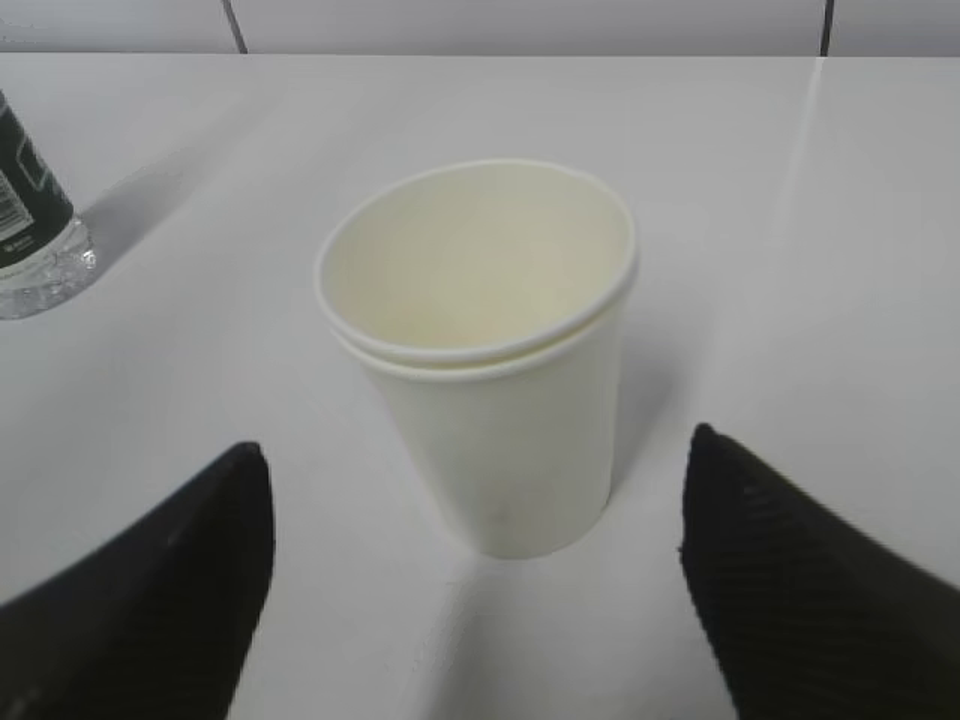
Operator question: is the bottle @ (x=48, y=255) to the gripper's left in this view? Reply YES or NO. YES
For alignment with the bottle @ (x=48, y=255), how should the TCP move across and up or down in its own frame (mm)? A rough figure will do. Shift 186 millimetres to the left and 32 millimetres down.
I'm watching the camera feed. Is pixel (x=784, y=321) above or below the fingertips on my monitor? In the image, pixel (x=784, y=321) is above the fingertips.
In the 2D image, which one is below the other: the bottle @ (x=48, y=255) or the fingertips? The fingertips appear below the bottle @ (x=48, y=255) in the 2D image.
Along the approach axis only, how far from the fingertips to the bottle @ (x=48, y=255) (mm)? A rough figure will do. About 220 millimetres along the axis.
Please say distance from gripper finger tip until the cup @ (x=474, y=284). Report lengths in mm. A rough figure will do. I estimate 88 millimetres.
